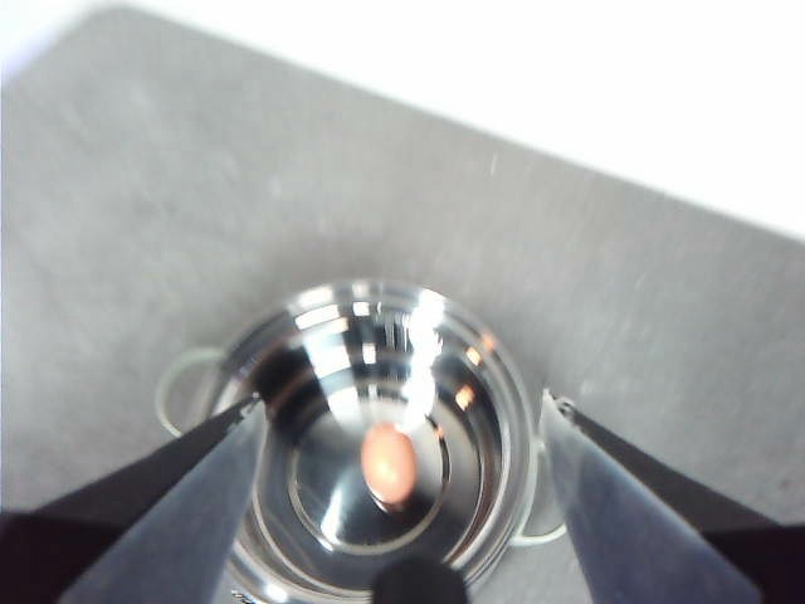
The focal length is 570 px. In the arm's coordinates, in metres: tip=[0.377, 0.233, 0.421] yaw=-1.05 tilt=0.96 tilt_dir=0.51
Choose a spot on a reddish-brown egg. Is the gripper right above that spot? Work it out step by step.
Reddish-brown egg: pixel (389, 462)
Going straight down, the gripper lands: below the picture
Gap right in the picture ≈ -0.012 m
Gap up in the picture ≈ 0.094 m
Picture right, in the arm's axes = (cos(yaw), sin(yaw)) = (cos(-1.05), sin(-1.05)) = (0.498, -0.867)
Picture up, in the arm's axes = (-sin(yaw), cos(yaw)) = (0.867, 0.498)
Move = gap right × picture right + gap up × picture up = -0.012 × (0.498, -0.867) + 0.094 × (0.867, 0.498) = (0.076, 0.057) m
Goal = tip + move = (0.377, 0.233) + (0.076, 0.057) = (0.453, 0.290) m
Length of the move = √(0.076² + 0.057²) = 0.095 m
Lined up (within 0.02 m)? 0.095 ≥ 0.02, so no
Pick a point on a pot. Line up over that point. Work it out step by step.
Pot: pixel (377, 292)
Going straight down, the gripper lands: below the picture
Gap right in the picture ≈ -0.023 m
Gap up in the picture ≈ 0.200 m
Picture right, in the arm's axes = (cos(yaw), sin(yaw)) = (cos(-1.05), sin(-1.05)) = (0.498, -0.867)
Picture up, in the arm's axes = (-sin(yaw), cos(yaw)) = (0.867, 0.498)
Move = gap right × picture right + gap up × picture up = -0.023 × (0.498, -0.867) + 0.200 × (0.867, 0.498) = (0.162, 0.120) m
Goal = tip + move = (0.377, 0.233) + (0.162, 0.120) = (0.539, 0.353) m
Length of the move = √(0.162² + 0.120²) = 0.202 m
Already lined up (within 0.02 m)? 0.202 ≥ 0.02, so no
